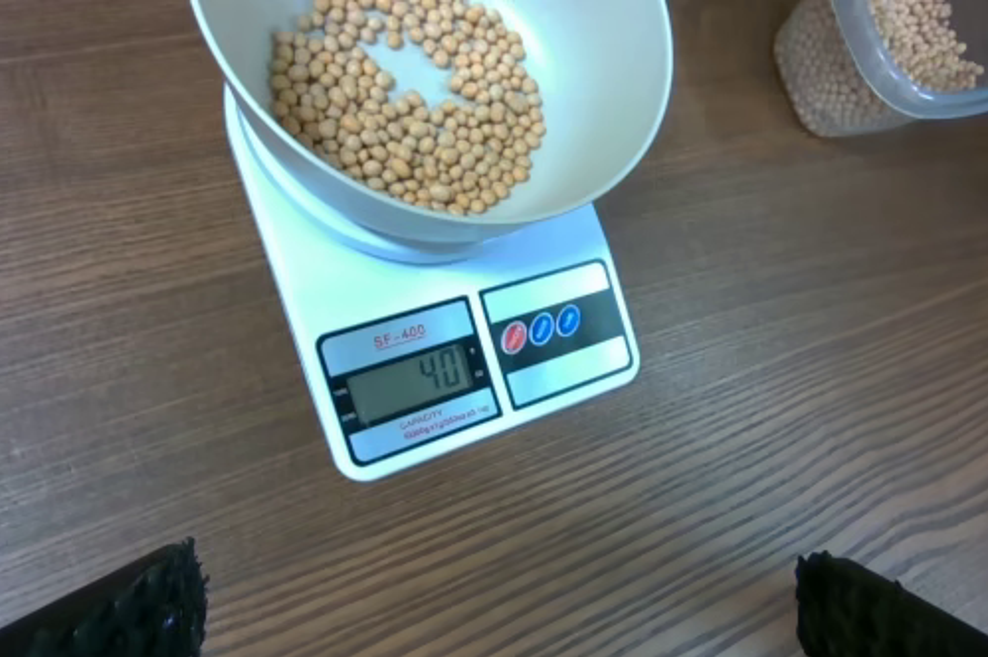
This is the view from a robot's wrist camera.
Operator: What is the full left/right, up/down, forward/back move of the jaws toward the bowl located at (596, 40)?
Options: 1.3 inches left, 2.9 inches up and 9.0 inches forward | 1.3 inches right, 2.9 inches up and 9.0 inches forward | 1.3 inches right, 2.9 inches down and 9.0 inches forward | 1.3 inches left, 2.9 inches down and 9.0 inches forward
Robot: 1.3 inches right, 2.9 inches up and 9.0 inches forward
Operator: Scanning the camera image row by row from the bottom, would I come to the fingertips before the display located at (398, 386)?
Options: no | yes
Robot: yes
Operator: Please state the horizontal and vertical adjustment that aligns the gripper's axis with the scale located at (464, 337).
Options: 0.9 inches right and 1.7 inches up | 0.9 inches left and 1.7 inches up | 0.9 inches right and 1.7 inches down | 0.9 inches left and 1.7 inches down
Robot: 0.9 inches left and 1.7 inches down
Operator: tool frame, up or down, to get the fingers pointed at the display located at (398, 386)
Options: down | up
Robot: down
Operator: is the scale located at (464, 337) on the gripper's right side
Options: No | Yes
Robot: No
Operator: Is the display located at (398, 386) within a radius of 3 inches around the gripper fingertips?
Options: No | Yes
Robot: No
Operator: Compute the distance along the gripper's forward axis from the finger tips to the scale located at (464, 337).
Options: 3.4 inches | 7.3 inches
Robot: 7.3 inches
